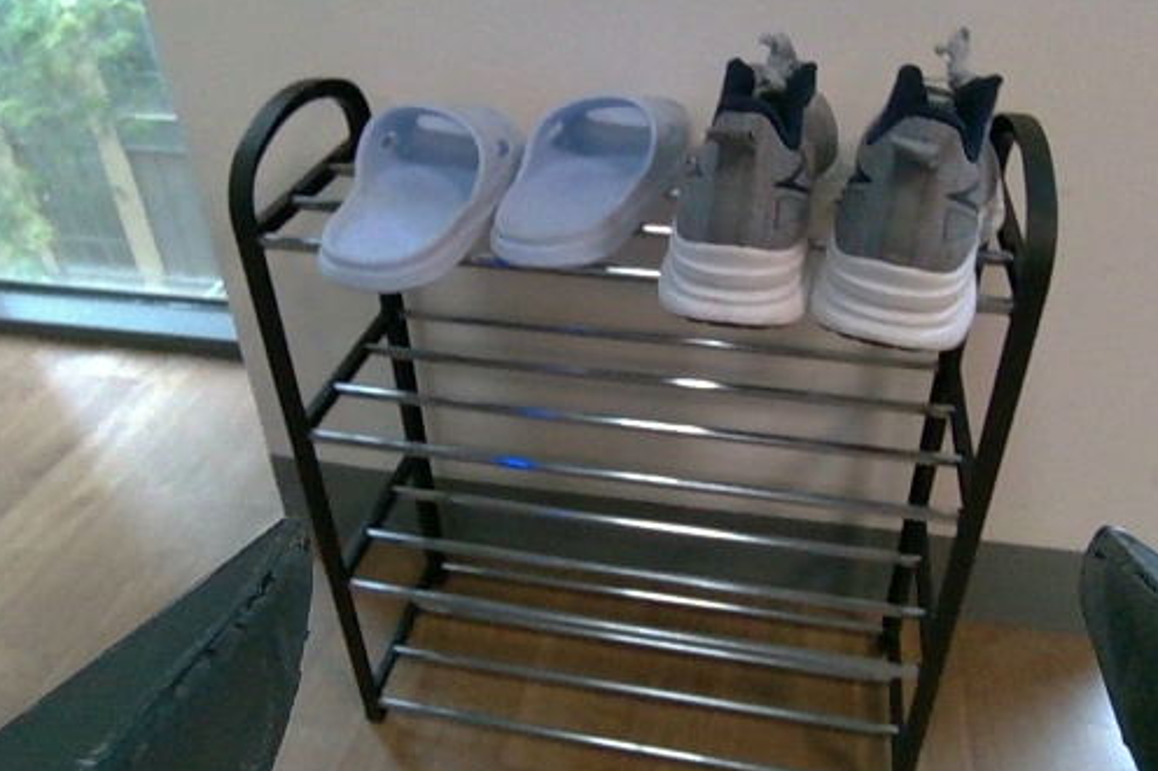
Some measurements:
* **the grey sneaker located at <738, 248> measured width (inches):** 2.5
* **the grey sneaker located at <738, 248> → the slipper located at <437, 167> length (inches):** 8.0
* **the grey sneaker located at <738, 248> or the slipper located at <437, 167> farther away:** slipper
